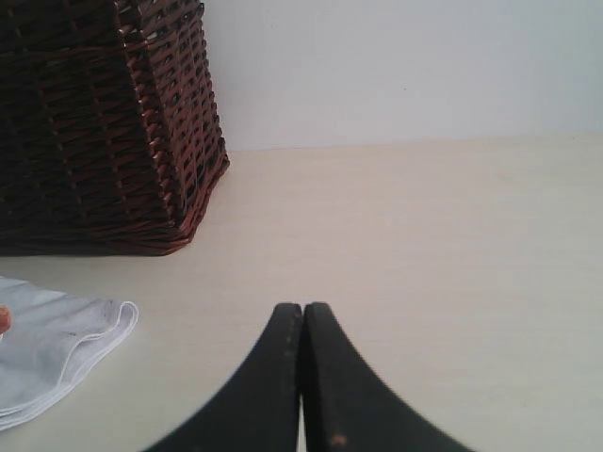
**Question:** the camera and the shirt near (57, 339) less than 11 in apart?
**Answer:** no

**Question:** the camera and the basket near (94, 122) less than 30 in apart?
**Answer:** yes

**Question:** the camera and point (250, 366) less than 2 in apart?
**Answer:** no

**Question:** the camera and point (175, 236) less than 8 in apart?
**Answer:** no

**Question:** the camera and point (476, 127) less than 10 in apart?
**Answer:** no

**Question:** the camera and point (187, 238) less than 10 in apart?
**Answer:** no

